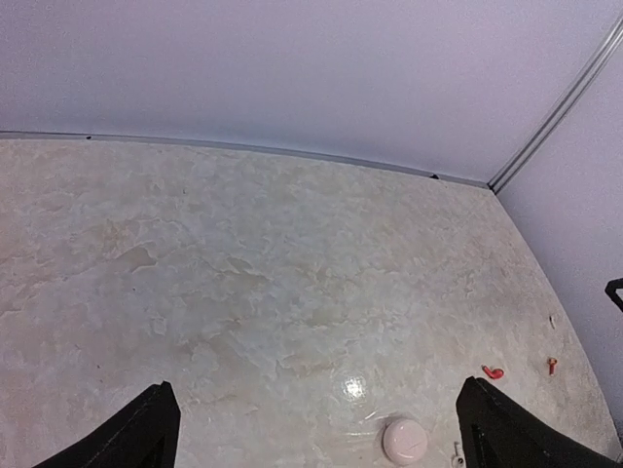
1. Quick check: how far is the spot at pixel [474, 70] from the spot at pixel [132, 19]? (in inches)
21.6 inches
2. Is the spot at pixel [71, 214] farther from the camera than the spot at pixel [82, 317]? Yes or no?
Yes
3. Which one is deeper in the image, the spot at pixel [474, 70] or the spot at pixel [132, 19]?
The spot at pixel [474, 70]
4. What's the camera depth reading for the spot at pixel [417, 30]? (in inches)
17.4 inches
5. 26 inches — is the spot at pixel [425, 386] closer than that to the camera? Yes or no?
Yes
